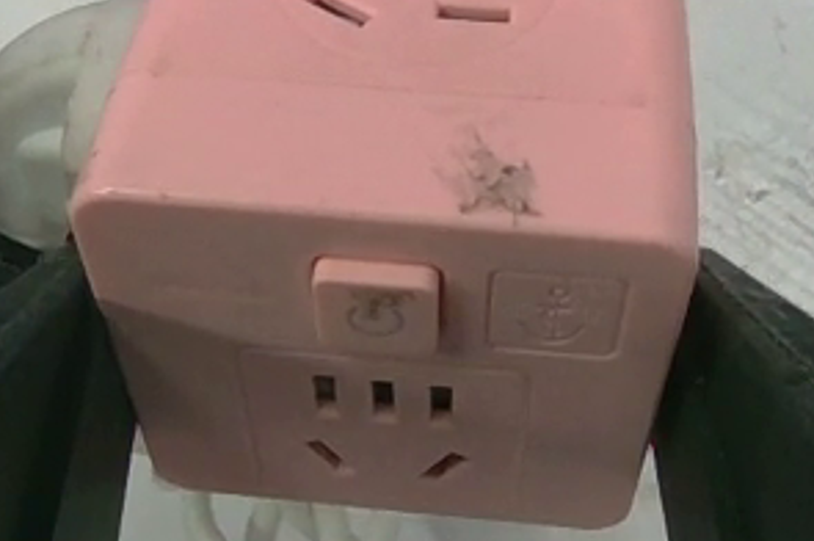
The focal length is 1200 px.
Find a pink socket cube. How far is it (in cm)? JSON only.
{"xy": [387, 216], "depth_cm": 10.6}
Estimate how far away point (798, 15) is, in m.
0.31
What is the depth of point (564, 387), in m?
0.12
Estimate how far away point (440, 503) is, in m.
0.14
